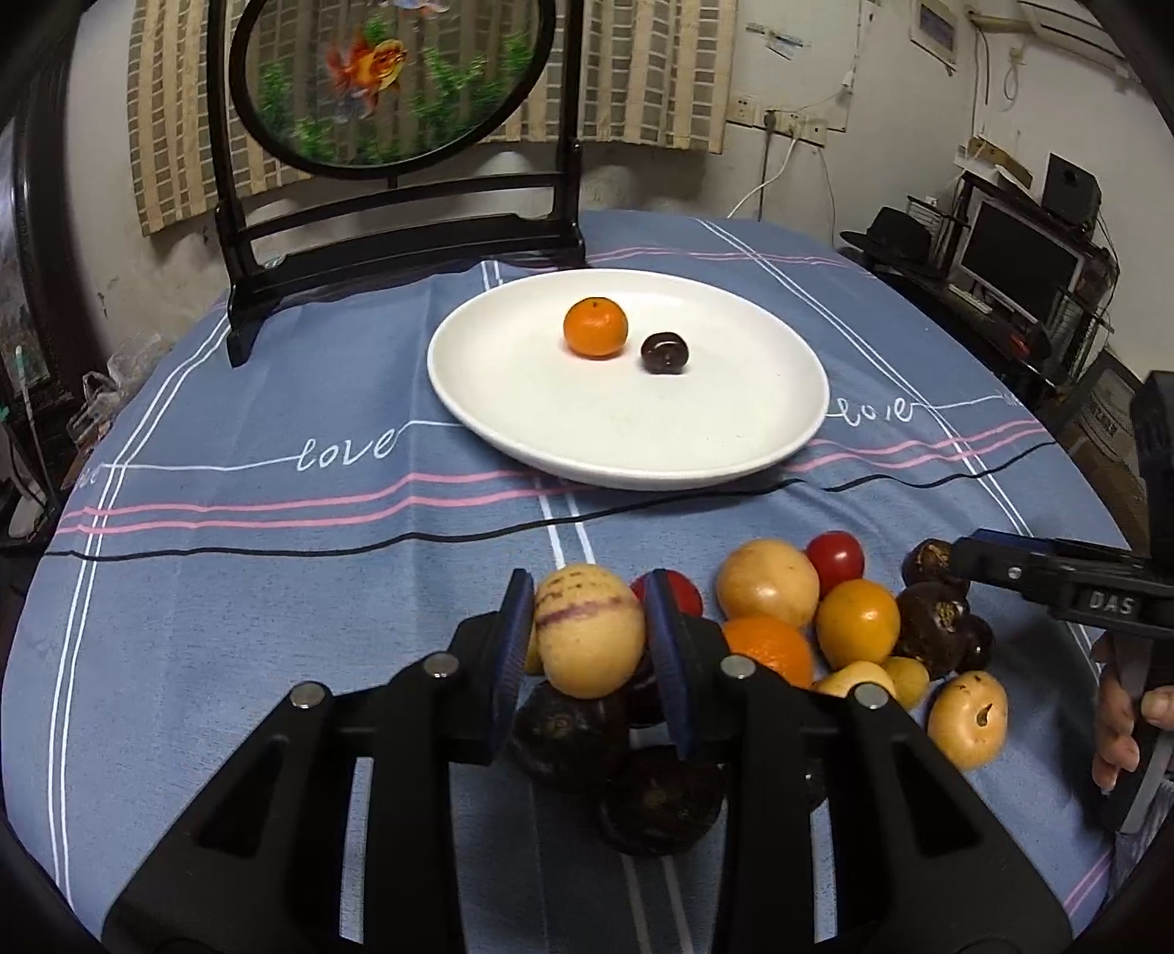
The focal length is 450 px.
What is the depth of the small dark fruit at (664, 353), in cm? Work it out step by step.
Physical span ~ 3.2 cm
Edges: (640, 353), (688, 353)
Apparent span = 688 - 640 = 48 px
Depth = focal length * physical span / apparent span = 450 * 3.2 / 48 = 30.0 cm
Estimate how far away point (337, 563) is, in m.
0.178
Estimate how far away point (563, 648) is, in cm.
10.2
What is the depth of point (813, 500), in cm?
22.2
